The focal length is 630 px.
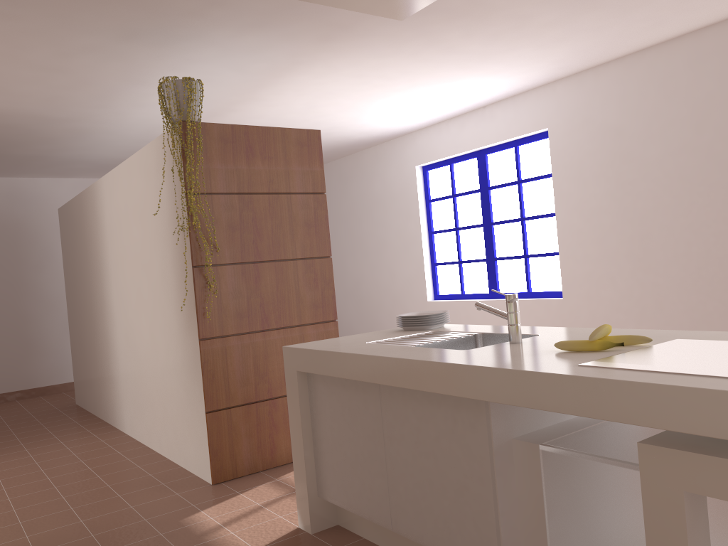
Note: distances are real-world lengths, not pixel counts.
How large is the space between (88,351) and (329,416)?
398cm

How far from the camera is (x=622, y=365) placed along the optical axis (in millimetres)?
1587

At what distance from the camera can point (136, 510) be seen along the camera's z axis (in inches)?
125

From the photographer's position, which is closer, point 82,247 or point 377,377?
point 377,377

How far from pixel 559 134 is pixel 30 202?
5813mm

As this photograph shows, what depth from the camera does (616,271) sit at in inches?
191

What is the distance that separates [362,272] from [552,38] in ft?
13.1

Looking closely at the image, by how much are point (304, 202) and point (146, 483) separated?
187cm

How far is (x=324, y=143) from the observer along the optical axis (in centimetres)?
679

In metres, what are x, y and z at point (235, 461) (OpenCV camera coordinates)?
(-0.72, 1.05, 3.53)

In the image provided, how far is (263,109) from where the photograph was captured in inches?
206

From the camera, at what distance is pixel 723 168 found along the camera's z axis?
4.16 m

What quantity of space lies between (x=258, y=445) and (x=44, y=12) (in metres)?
2.51

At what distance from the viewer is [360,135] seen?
6.56m

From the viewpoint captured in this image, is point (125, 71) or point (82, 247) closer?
point (125, 71)

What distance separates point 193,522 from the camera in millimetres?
2929

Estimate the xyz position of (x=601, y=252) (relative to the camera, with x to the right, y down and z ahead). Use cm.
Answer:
(186, -16, 494)

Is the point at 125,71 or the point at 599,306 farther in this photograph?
the point at 599,306

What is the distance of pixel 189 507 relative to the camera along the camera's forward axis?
3140mm

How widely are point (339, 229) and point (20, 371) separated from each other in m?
4.01

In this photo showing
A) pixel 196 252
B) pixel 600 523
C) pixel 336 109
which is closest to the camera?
pixel 600 523

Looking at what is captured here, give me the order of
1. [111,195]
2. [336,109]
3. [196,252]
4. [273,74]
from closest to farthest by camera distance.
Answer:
[196,252] → [273,74] → [111,195] → [336,109]

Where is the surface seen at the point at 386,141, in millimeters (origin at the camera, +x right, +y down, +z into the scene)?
(248, -1460, 6978)
